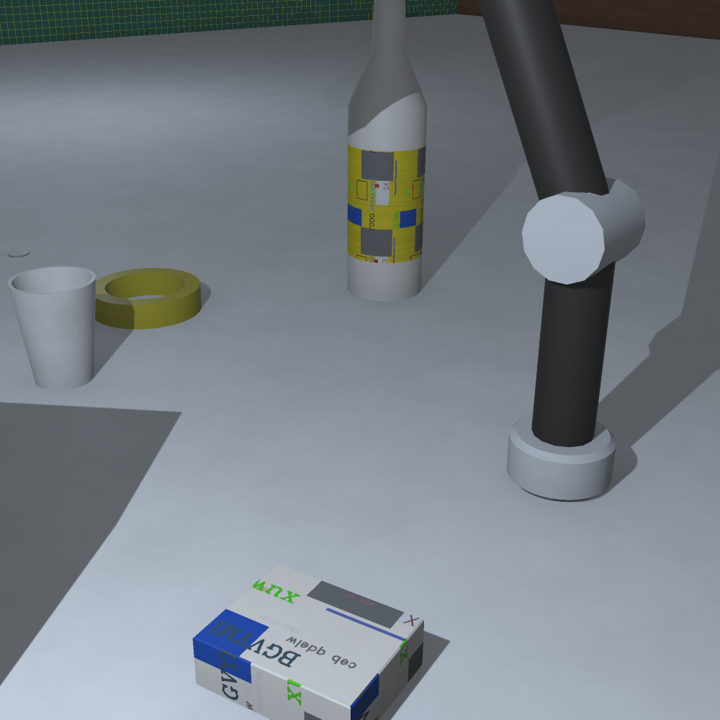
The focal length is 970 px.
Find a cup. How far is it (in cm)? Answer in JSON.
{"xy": [57, 323], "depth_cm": 75.0}
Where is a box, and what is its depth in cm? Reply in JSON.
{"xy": [308, 650], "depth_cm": 46.0}
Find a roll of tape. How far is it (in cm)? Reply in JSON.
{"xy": [147, 309], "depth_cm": 89.2}
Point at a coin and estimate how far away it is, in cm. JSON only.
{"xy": [18, 253], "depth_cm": 109.3}
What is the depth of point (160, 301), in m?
0.90
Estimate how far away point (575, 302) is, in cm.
59.1
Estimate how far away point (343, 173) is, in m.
1.46
